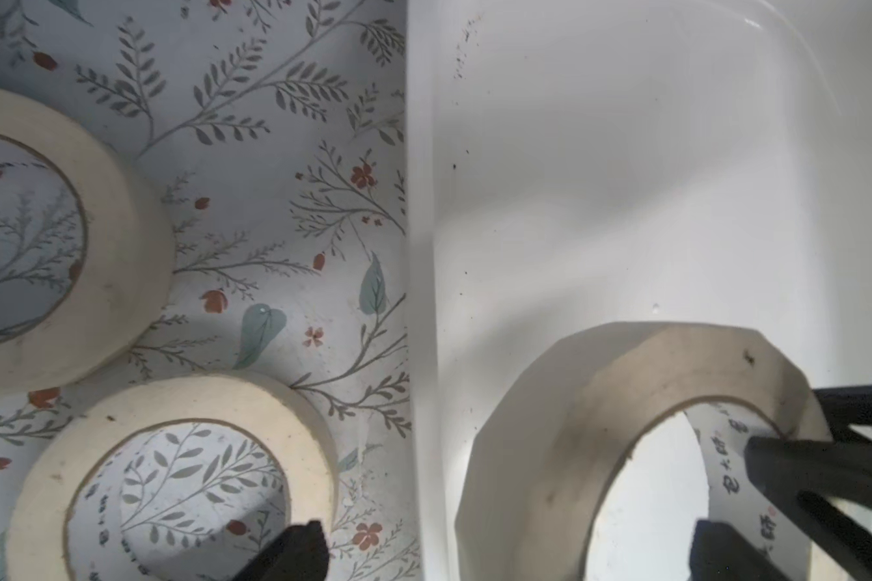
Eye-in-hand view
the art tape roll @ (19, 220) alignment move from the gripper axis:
22.0cm left, then 2.7cm up
